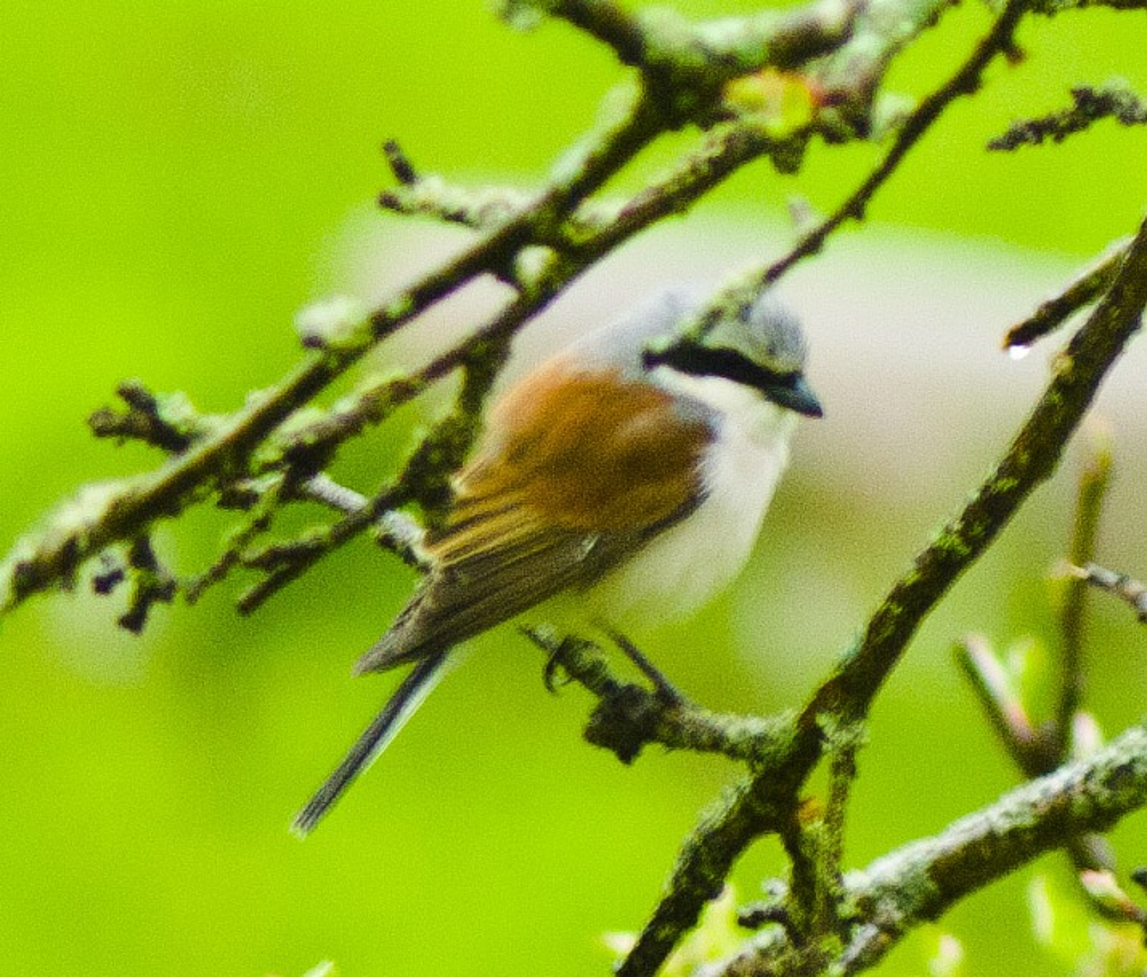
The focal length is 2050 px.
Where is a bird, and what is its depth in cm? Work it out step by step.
Location: (601, 490)
Edges: (293, 828), (794, 317)
Apparent span = √((794 − 293)² + (828 − 317)²) = 716 px
Real span ≈ 14.5 cm
Depth = focal length × real span ÷ apparent span = 2050 × 14.5 ÷ 716 = 41.5 cm
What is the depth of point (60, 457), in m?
0.472
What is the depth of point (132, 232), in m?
0.491
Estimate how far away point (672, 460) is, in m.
0.421
